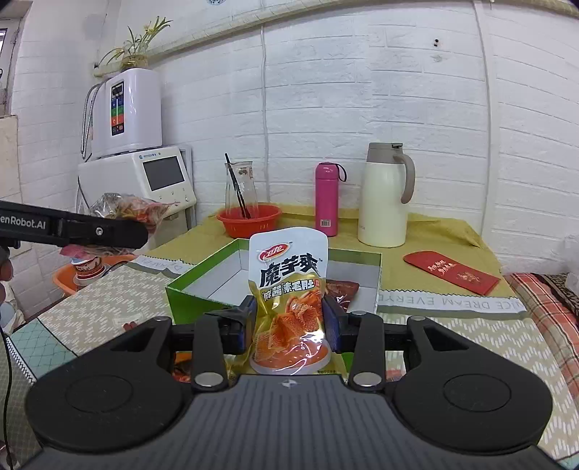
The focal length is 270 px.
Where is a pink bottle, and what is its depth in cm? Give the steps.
Pixel: (326, 172)
Edges: (330, 236), (331, 162)
Size in pixels = sqrt((331 - 330)**2 + (236 - 162)**2) = 74 px
Real size ~ 19.9 cm
Depth = focal length * real size / size in pixels = 270 * 19.9 / 74 = 72.6 cm
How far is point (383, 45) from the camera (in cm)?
58.6
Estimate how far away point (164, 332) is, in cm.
7.6
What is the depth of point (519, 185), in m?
0.566
